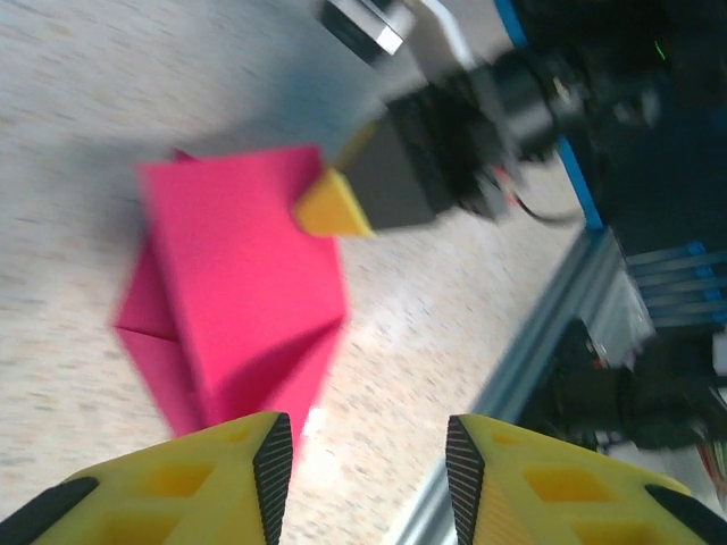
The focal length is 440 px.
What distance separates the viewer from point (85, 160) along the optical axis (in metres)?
0.202

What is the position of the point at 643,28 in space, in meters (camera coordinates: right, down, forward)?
(0.133, -0.115, 0.207)

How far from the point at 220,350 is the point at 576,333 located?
1.378 feet

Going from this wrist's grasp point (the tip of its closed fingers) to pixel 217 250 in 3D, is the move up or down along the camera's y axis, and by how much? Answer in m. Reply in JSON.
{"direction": "up", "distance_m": 0.044}

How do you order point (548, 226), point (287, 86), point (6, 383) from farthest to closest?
1. point (548, 226)
2. point (287, 86)
3. point (6, 383)

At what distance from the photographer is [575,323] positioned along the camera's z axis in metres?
0.496

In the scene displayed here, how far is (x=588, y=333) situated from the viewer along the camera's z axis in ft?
1.719

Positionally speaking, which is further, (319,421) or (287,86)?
(287,86)

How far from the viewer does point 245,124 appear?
0.262 metres

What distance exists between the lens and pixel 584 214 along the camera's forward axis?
1.988 ft

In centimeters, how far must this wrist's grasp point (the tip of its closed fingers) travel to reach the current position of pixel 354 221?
13.3

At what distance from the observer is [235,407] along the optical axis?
0.199m

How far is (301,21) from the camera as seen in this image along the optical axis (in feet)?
1.008

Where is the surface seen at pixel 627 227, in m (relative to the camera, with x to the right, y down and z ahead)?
(0.378, -0.063, 0.628)

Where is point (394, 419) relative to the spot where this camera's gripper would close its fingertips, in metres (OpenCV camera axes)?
(0.020, 0.065, 0.204)

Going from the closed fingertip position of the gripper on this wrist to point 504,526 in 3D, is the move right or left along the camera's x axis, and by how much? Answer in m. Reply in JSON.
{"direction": "right", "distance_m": 0.018}

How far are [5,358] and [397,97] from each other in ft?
0.640

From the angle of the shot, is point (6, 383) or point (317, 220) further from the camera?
point (317, 220)

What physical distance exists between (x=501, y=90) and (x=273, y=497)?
0.192 metres

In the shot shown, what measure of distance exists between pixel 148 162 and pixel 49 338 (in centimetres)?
9.4

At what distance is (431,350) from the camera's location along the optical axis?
0.334 meters

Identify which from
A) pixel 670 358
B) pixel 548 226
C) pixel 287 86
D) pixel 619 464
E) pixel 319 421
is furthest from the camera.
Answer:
pixel 548 226

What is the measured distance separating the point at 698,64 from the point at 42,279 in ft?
0.949

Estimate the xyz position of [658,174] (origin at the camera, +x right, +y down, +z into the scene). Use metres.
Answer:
(0.388, -0.129, 0.576)

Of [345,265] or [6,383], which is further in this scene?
[345,265]

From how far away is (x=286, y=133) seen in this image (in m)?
0.281

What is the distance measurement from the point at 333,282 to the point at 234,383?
7.7cm
